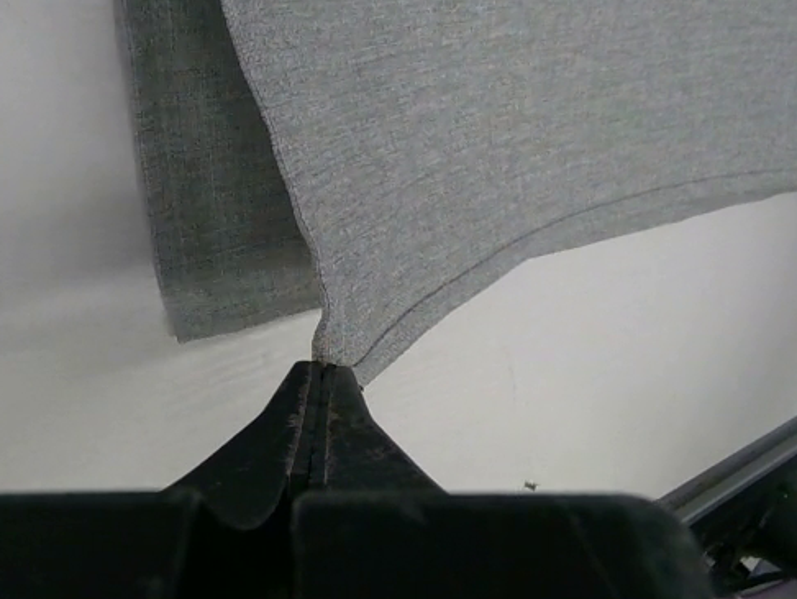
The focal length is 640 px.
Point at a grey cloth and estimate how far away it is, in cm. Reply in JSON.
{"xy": [233, 263], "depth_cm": 19.2}
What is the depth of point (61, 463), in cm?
18.4
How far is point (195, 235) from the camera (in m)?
0.18
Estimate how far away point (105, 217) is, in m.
0.17
